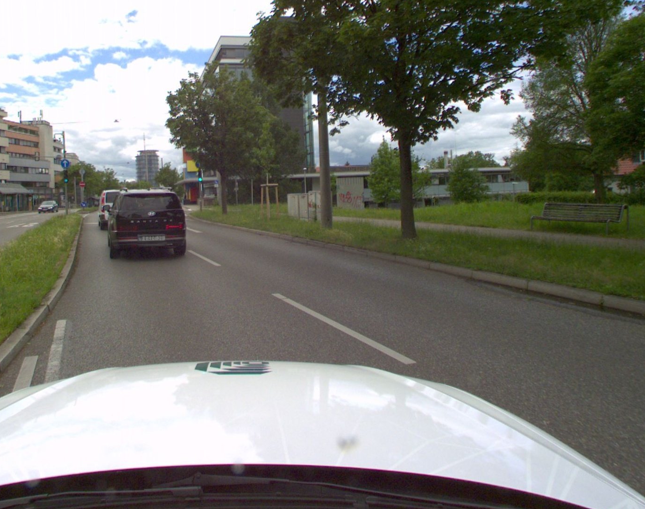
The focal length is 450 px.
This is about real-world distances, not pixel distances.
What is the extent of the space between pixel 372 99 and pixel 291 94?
388cm

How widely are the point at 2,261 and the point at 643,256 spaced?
11.9 metres

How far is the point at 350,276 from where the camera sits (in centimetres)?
842

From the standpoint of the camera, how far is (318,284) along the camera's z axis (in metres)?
7.64

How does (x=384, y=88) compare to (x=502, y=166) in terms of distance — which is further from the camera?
(x=502, y=166)

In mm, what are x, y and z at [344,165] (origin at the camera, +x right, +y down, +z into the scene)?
(3112, -14440, 75839)

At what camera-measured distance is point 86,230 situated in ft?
62.3

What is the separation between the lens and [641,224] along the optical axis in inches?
542

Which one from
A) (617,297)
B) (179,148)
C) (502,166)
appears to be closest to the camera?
(617,297)

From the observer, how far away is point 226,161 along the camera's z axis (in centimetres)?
2529

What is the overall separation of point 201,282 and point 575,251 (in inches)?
268

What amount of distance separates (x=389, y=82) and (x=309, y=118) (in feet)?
12.1

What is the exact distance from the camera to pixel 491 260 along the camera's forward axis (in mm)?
8749

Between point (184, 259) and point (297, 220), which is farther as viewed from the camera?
point (297, 220)

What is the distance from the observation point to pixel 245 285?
295 inches

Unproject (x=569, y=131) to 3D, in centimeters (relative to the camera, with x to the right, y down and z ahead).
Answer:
(2229, -1167, 4704)

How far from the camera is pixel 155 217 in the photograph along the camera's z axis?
9.74 m

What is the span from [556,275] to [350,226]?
8.43m

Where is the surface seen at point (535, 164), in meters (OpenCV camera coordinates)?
(18.89, -8.45, 45.99)

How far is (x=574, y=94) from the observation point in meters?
41.6

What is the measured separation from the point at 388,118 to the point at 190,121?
1522 centimetres

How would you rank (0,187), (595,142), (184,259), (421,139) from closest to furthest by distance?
1. (184,259)
2. (421,139)
3. (595,142)
4. (0,187)

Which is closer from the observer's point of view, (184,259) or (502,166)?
(184,259)
